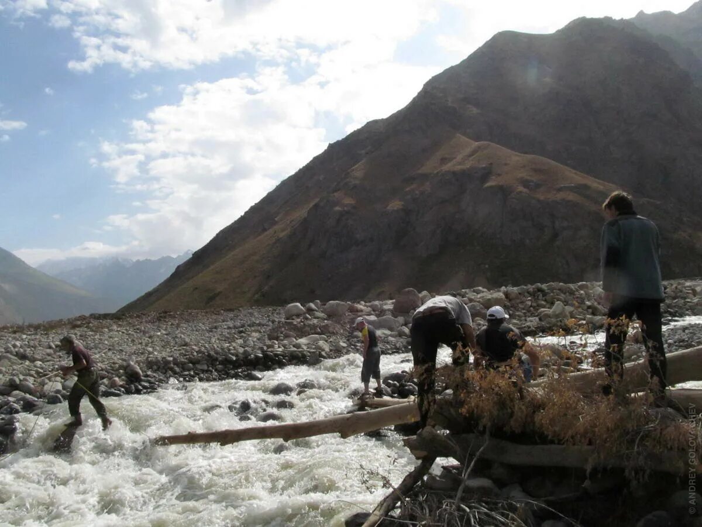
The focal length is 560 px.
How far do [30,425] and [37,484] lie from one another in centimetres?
290

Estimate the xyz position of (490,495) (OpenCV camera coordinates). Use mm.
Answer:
(1638, 2727, 6531)

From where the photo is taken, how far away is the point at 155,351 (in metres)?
22.8

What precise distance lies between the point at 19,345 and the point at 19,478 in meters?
17.0

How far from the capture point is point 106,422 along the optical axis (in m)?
12.5

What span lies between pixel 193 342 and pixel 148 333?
7446mm

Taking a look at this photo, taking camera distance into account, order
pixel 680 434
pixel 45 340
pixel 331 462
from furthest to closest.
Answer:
pixel 45 340 → pixel 331 462 → pixel 680 434

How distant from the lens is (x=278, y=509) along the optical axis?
866 cm

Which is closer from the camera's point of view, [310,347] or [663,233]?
[310,347]

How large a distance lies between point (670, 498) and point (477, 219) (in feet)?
249

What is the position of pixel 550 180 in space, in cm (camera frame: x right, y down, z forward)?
(2836, -1183, 7919)

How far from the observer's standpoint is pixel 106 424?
490 inches

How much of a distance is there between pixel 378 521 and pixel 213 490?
4.34 metres

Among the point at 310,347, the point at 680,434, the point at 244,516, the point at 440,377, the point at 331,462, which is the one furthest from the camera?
the point at 310,347

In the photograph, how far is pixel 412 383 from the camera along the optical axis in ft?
50.0

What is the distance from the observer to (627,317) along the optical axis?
6.55m

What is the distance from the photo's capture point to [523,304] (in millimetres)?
30703

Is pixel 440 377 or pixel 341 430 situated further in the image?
pixel 341 430

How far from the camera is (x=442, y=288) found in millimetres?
73312

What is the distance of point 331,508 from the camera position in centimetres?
842

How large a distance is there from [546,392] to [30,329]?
39131mm

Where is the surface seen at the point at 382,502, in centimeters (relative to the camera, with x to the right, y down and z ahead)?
(38, 290, 677)

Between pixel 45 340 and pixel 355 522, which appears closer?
pixel 355 522
